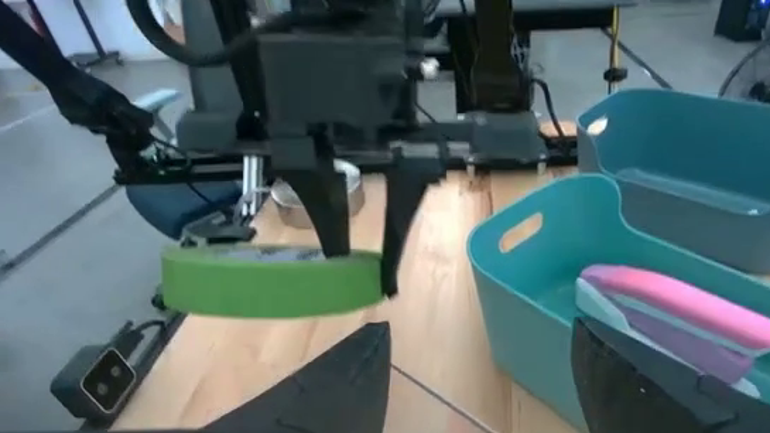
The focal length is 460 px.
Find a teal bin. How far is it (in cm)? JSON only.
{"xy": [736, 171], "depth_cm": 57.7}
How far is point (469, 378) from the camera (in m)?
0.401
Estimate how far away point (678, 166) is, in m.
0.620
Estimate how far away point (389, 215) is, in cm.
24.6
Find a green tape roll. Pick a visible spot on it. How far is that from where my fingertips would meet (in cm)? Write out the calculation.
Where the fingertips would meet: pixel (486, 335), depth ≈ 10.9 cm
Green tape roll: pixel (235, 280), depth ≈ 21.3 cm
Ahead = object depth - fingertip depth = 21.3 - 10.9 = 10.4 cm
Right of the fingertips ≈ -10.7 cm
Down from the fingertips ≈ -0.8 cm
Straight-line distance = sqrt(ahead^2 + right^2 + down^2) = sqrt(10.4^2 + (-10.7)^2 + (-0.8)^2) = 14.9 cm
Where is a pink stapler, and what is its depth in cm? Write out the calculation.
Pixel: (695, 326)
Edges: (578, 279), (759, 354)
Apparent size = sqrt((759 - 578)^2 + (354 - 279)^2) = 196 px
Real size ≈ 15.7 cm
Depth = focal length * real size / apparent size = 460 * 15.7 / 196 = 36.8 cm
